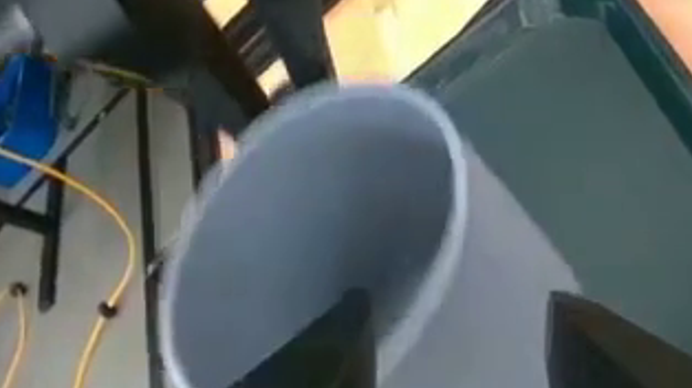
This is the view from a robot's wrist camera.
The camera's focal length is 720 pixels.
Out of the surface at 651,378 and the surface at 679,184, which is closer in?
The surface at 651,378, I think.
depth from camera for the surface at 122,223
Close to 2742 millimetres.
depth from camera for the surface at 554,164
404 millimetres or so.
